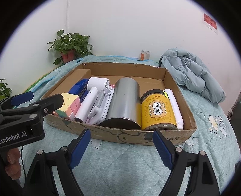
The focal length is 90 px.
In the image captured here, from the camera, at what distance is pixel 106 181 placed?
13.4cm

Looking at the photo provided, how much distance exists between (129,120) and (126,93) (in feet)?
0.244

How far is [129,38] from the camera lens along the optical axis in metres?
0.718

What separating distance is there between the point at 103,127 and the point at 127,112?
5.1 centimetres

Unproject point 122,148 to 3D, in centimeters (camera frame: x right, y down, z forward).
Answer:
(0.1, 10.2, 19.3)

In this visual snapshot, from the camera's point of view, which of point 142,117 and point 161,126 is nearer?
point 161,126

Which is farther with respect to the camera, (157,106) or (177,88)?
(177,88)

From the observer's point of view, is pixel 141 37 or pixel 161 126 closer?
pixel 161 126

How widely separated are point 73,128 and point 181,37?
108.4 centimetres

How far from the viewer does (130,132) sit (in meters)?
0.159

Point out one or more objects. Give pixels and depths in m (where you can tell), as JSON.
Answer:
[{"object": "white tube", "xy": [174, 108]}, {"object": "pastel puzzle cube", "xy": [68, 105], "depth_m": 0.168}, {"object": "grey folded stand", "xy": [100, 105], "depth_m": 0.196}, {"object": "shallow cardboard box", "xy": [135, 136], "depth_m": 0.167}, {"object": "small glass jar", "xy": [145, 54]}, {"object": "yellow-labelled jar", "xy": [158, 110], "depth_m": 0.170}]

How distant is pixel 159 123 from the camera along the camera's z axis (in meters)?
0.150

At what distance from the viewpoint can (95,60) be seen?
2.436 ft

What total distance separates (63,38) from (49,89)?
2.240ft

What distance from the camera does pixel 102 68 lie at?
1.460 ft

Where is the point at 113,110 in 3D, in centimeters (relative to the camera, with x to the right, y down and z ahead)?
(-1.6, 1.3, 17.3)

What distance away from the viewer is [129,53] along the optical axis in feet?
2.688

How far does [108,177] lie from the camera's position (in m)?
0.141
